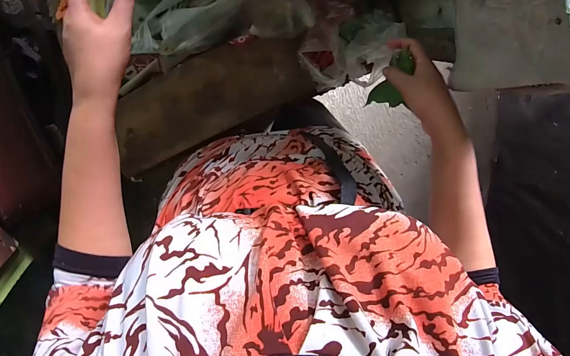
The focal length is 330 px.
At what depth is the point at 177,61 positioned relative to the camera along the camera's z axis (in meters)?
0.573

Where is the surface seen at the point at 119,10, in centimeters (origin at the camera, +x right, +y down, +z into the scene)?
(-16.4, -16.6, 26.6)

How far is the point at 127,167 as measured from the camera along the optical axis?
61.5 centimetres

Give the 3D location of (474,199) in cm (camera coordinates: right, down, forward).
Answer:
(24.2, 3.0, 37.0)

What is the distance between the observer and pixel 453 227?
369 millimetres

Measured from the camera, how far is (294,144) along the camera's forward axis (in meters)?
0.408

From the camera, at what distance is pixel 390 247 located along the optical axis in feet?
0.705

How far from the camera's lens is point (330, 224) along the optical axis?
0.233 m

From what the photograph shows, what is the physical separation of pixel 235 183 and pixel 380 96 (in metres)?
0.252

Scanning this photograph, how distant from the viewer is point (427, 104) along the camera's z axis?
388mm

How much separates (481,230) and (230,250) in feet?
1.081

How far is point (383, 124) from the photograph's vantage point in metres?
1.402

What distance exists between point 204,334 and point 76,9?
310 mm

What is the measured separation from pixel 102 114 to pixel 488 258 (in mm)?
480

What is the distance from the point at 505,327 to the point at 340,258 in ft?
0.442

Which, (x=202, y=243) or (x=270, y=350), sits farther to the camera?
(x=202, y=243)

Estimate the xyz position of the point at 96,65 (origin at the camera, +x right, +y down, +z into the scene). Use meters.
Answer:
(-0.173, -0.102, 0.254)

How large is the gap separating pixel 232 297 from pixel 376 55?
418 mm

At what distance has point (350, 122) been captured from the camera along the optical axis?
1385 mm
